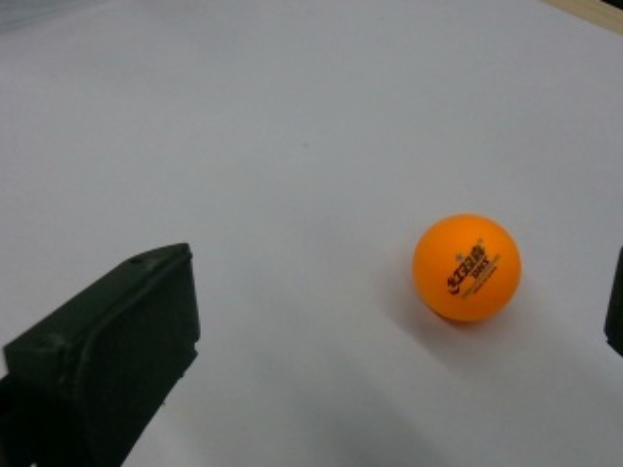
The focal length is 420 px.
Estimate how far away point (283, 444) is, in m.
0.139
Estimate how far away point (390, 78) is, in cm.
25.2
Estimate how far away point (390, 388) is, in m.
0.152
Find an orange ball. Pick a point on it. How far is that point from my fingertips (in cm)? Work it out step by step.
Where the fingertips would meet: pixel (398, 265), depth ≈ 11.2 cm
Orange ball: pixel (468, 257), depth ≈ 14.1 cm
Forward = object depth - fingertip depth = 14.1 - 11.2 = 2.9 cm
Right of the fingertips ≈ 2.6 cm
Down from the fingertips ≈ 0.0 cm
Distance = sqrt(forward^2 + right^2 + down^2) = sqrt(2.9^2 + 2.6^2 + 0.0^2) = 3.9 cm
